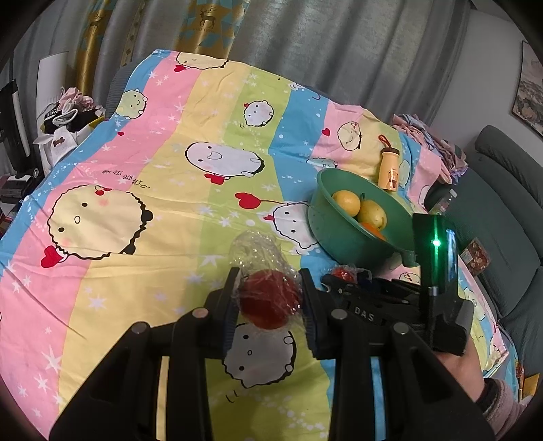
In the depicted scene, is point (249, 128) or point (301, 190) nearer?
point (301, 190)

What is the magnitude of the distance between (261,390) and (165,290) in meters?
0.128

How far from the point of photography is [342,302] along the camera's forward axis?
16.2cm

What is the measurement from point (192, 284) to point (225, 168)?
0.831 feet

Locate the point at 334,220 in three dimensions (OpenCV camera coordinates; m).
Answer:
(0.078, -0.001, 0.254)

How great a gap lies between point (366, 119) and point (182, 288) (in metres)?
0.665

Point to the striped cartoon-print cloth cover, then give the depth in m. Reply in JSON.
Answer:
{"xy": [143, 190], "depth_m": 0.259}

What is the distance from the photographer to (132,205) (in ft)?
0.757

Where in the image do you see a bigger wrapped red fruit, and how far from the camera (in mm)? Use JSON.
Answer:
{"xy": [268, 302], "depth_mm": 93}

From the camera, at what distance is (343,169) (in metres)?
0.615

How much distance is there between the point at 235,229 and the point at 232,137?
1.058ft

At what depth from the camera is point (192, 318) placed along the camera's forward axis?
0.072 metres

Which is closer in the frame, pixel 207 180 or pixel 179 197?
pixel 179 197

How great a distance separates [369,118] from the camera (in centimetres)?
56.0

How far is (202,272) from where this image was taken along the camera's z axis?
8.10 inches

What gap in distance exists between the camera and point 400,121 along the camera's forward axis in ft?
2.409

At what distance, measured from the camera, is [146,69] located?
1.152 feet

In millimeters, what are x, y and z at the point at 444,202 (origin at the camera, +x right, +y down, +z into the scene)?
(746, -86, 670)

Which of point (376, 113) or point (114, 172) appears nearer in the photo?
point (114, 172)
